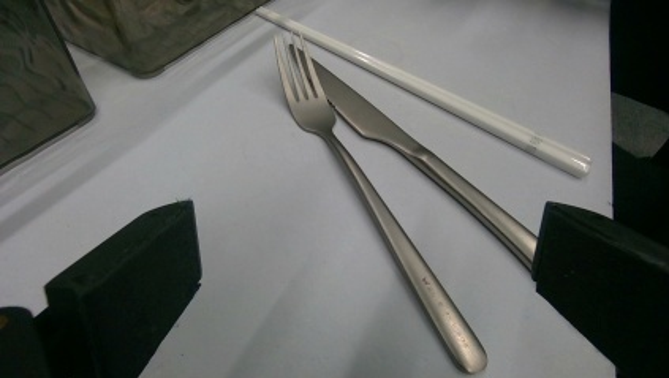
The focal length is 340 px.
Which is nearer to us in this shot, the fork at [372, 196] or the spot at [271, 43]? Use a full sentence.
Looking at the fork at [372, 196] and the spot at [271, 43], what sits nearer the lens is the fork at [372, 196].
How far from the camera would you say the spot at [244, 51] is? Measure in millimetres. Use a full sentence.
In camera coordinates, the spot at [244, 51] has a depth of 230 millimetres.
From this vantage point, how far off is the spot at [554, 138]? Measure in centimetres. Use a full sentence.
The camera is separated from the spot at [554, 138] by 21.6 centimetres.
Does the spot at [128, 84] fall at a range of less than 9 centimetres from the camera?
No
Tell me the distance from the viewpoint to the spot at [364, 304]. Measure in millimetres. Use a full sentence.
The spot at [364, 304] sits 138 millimetres from the camera.
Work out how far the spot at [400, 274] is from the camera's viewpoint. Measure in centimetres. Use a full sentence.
From where the picture was taken, the spot at [400, 274] is about 14.8 centimetres away.
